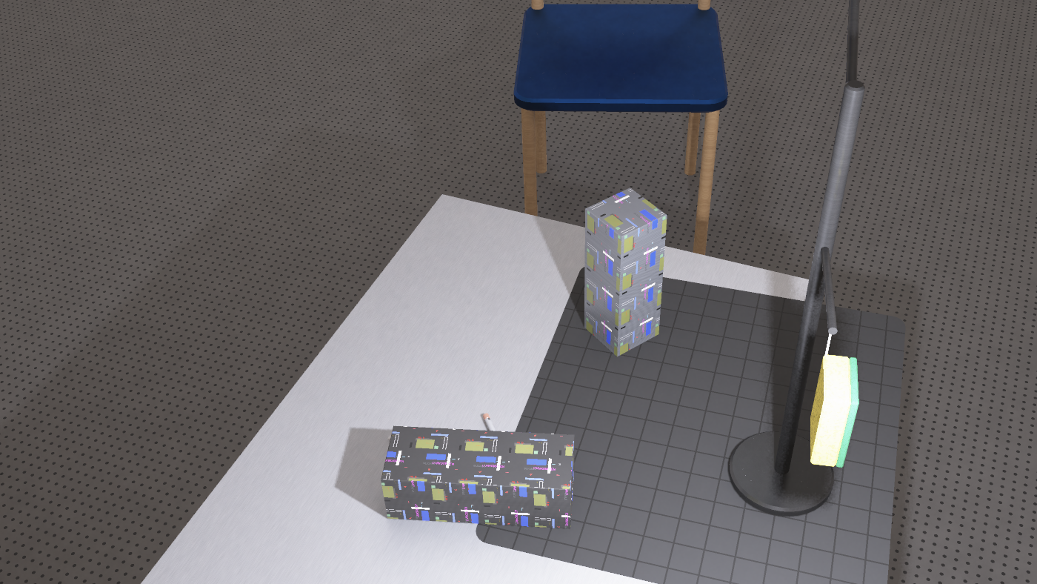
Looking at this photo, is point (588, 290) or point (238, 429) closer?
point (588, 290)

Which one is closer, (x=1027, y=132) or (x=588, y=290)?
(x=588, y=290)

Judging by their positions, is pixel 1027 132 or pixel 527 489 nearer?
pixel 527 489

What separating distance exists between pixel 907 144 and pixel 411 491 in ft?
6.98

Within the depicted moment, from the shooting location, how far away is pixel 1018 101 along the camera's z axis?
3.06 metres

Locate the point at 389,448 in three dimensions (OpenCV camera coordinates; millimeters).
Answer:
(-144, 173, 1248)

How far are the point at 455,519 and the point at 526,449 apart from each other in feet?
0.37

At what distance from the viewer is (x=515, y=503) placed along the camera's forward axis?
1.22m

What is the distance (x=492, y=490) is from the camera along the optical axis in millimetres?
1210

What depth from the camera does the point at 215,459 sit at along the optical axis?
86.69 inches

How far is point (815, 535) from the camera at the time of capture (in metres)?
1.23

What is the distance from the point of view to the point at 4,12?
3647 millimetres

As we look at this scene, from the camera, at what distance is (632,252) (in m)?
1.34

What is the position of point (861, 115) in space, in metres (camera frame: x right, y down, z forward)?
(0.926, -0.475, 3.031)

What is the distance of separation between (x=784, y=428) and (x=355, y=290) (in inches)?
59.09

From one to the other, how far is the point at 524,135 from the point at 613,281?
104.5 centimetres

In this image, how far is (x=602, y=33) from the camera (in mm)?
2482

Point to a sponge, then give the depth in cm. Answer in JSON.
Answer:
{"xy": [834, 410], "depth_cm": 93.9}
